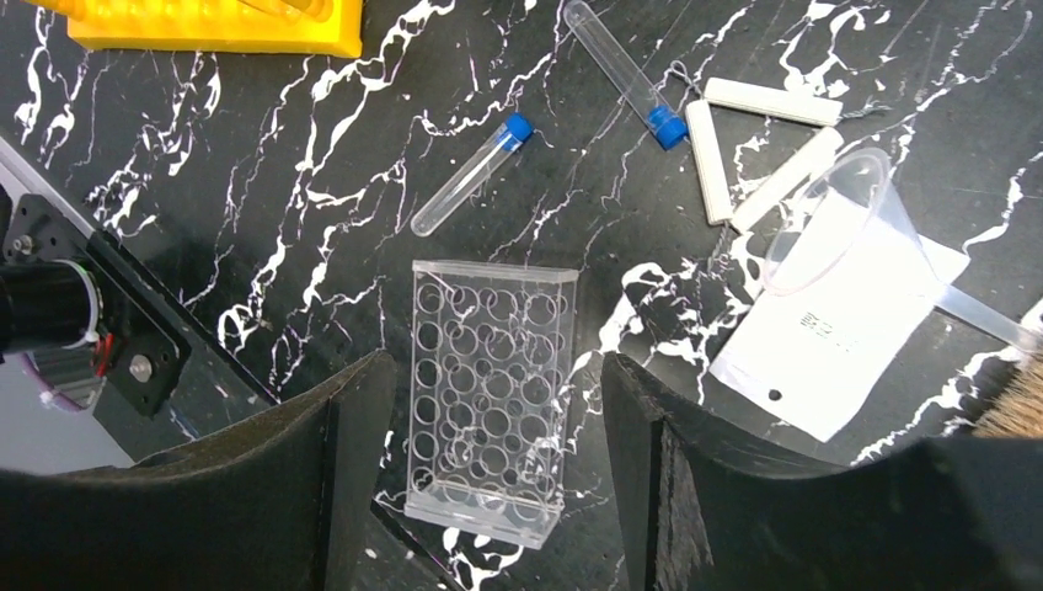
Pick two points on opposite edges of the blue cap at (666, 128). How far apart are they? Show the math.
Real size ≈ 1.8 cm
Endpoints: (651, 112), (679, 141)
Size in pixels = √((679 - 651)² + (141 - 112)²) = 40 px
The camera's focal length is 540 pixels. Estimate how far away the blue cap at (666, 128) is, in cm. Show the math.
Distance = focal length × real size / size in pixels = 540 × 1.8 / 40 = 24.3 cm
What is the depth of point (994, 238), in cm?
20.9
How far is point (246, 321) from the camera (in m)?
0.350
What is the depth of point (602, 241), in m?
0.264
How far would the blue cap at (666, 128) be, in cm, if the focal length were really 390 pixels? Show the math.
Distance = focal length × real size / size in pixels = 390 × 1.8 / 40 = 17.6 cm
